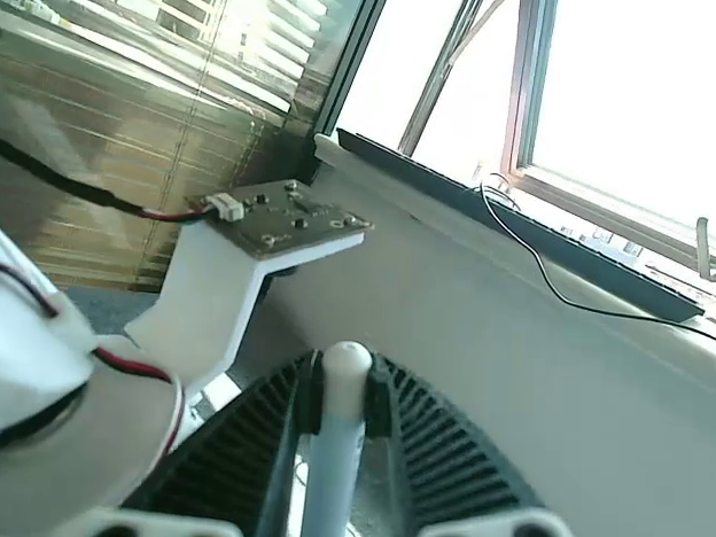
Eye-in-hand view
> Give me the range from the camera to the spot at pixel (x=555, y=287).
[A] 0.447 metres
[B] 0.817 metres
[A] 0.447 metres
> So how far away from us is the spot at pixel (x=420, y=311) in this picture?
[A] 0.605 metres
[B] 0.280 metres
[A] 0.605 metres
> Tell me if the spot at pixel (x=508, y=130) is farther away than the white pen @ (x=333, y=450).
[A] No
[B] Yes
[B] Yes
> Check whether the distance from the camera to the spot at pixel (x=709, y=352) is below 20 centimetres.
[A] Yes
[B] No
[B] No
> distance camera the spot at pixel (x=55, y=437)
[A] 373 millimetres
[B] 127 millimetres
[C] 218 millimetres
[B] 127 millimetres
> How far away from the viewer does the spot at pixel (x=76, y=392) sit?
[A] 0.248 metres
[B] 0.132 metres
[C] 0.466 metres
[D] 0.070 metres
[B] 0.132 metres
